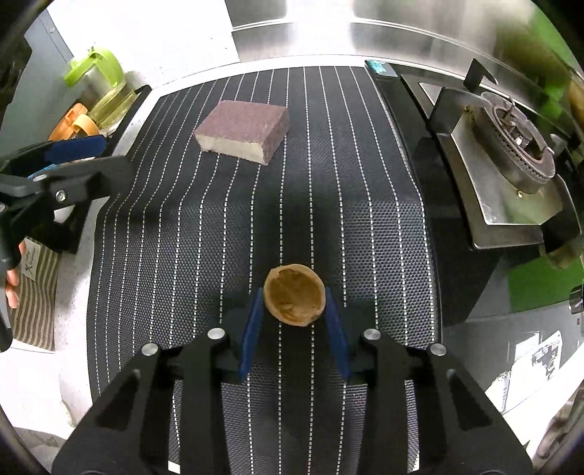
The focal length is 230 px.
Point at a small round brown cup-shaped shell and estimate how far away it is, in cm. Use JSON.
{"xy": [295, 297], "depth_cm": 12.3}
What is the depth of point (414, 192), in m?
0.15
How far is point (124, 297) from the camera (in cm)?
14.8
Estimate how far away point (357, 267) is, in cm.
13.8
